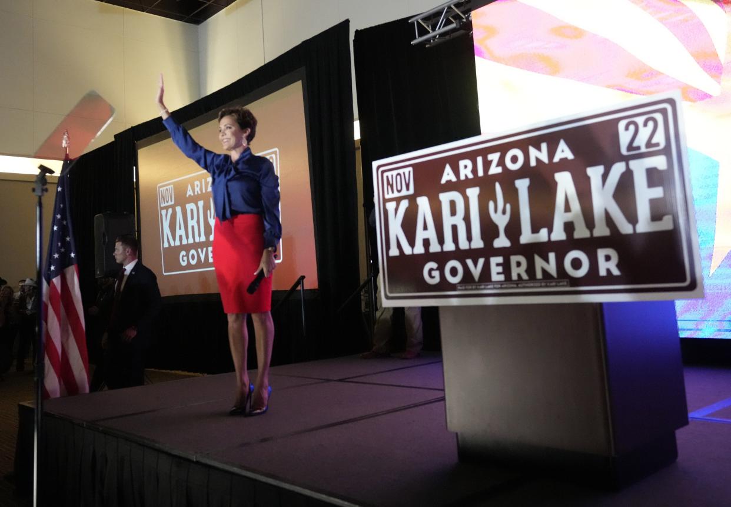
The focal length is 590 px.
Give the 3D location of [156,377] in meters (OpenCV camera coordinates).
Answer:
(-2.36, 1.40, 6.70)

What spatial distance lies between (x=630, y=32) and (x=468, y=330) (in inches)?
115

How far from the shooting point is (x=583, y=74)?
374 cm

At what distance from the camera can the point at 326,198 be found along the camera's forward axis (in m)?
5.27

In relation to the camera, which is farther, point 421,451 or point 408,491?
point 421,451

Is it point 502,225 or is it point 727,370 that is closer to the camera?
point 502,225

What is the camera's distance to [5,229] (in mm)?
8617

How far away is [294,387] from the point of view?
3.22m

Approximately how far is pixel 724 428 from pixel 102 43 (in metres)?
9.12

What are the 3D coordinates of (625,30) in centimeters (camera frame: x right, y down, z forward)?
(156, -134, 357)

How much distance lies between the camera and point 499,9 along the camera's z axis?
14.0 feet

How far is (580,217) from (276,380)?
277 cm

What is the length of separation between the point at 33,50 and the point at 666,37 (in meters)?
7.99

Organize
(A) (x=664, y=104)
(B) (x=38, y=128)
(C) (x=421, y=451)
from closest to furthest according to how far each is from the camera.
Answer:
(A) (x=664, y=104) → (C) (x=421, y=451) → (B) (x=38, y=128)

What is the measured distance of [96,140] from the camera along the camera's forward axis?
30.0 ft

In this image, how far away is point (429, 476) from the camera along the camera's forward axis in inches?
56.9

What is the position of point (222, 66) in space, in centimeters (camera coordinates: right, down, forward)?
(-208, -273, 864)

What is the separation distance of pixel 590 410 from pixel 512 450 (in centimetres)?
25

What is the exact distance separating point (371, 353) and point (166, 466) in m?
2.68

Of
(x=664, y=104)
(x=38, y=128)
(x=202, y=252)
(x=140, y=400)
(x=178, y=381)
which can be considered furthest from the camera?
(x=38, y=128)

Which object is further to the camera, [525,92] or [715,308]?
[525,92]

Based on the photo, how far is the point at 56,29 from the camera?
325 inches

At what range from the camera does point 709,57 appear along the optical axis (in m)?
3.26
